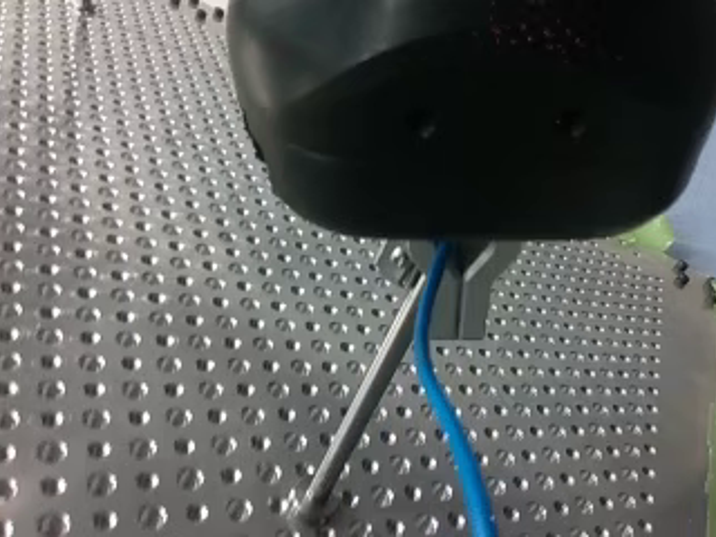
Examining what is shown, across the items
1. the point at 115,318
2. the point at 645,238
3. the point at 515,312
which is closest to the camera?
the point at 115,318

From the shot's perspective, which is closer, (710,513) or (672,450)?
(710,513)

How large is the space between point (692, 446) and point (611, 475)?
78 mm

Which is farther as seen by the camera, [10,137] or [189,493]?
[10,137]

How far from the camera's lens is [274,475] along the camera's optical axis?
254 millimetres

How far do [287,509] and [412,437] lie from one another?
75mm

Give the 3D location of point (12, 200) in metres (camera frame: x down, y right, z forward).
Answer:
(-0.032, -0.163, 0.337)

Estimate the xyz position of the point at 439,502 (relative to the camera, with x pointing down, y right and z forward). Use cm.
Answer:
(9.4, 3.3, 26.8)

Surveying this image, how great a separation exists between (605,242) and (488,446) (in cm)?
33.2

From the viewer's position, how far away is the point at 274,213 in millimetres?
411

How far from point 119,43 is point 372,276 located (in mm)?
296

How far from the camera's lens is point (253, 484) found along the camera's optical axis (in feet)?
0.804

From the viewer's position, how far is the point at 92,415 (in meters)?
0.249

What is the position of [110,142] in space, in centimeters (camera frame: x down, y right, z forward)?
(-7.3, -14.3, 41.1)

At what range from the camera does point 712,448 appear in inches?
14.62

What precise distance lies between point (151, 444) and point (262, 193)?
21.2 centimetres

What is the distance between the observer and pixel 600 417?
35.7 cm

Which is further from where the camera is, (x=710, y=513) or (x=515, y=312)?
(x=515, y=312)

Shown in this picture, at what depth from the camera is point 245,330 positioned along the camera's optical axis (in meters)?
0.314

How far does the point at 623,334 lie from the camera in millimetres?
449

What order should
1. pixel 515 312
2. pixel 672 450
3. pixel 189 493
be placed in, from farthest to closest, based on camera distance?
pixel 515 312 > pixel 672 450 > pixel 189 493

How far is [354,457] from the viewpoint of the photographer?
27.2cm

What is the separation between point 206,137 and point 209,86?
0.304 ft
